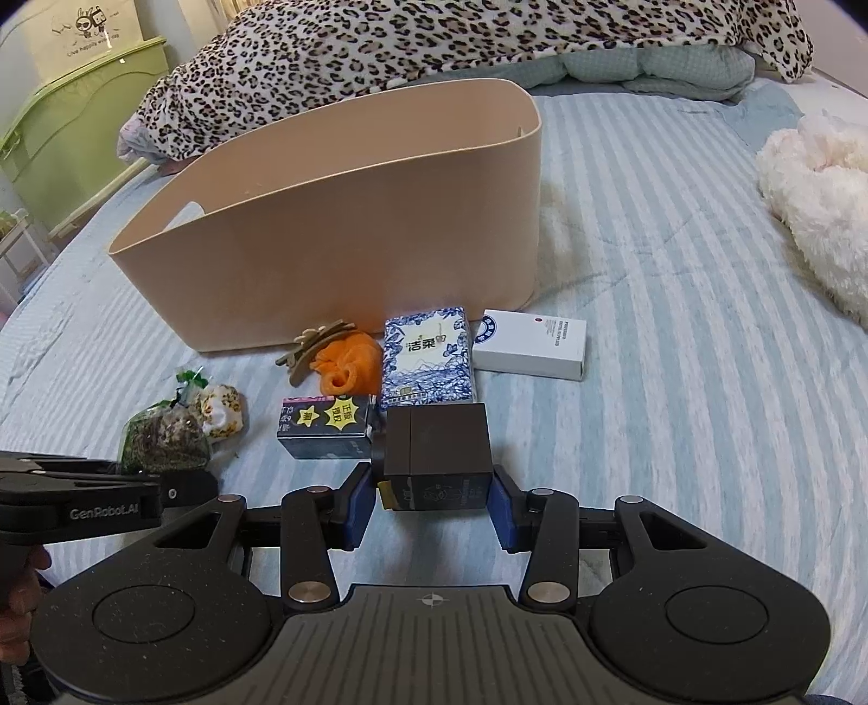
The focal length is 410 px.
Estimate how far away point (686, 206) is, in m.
0.275
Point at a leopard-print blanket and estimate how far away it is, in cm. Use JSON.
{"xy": [287, 57], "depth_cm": 53.7}
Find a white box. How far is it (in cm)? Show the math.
Pixel: (519, 344)
Opposite edges: (475, 338), (585, 350)
Size in pixels = √((585 − 475)² + (350 − 338)²) = 111 px
Actual size ≈ 5.9 cm
Depth = focal length × actual size ÷ size in pixels = 410 × 5.9 ÷ 111 = 21.8 cm
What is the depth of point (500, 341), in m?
0.211
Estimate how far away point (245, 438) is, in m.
0.227
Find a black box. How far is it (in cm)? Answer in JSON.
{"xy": [318, 427], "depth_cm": 19.2}
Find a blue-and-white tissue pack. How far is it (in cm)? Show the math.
Pixel: (426, 348)
Opposite edges: (384, 360), (470, 354)
Size in pixels = √((470 − 384)² + (360 − 354)²) = 86 px
Actual size ≈ 4.5 cm
Depth = focal length × actual size ÷ size in pixels = 410 × 4.5 ÷ 86 = 21.5 cm
